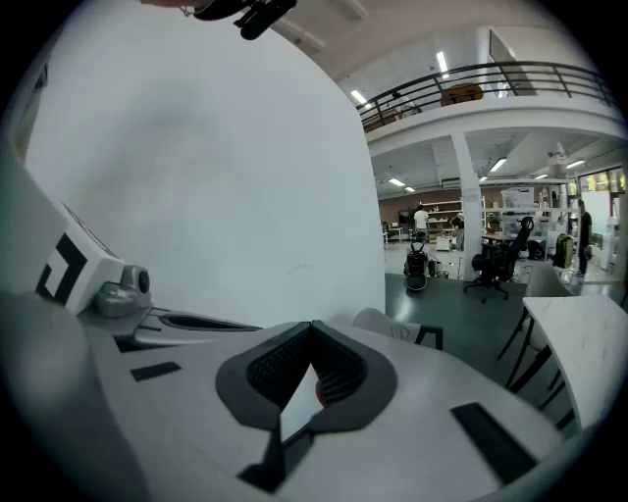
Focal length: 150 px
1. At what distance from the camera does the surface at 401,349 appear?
0.062 meters or so.
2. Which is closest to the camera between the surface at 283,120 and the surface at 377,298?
I'd say the surface at 283,120.
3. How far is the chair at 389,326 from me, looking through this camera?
Estimated at 0.623 meters.
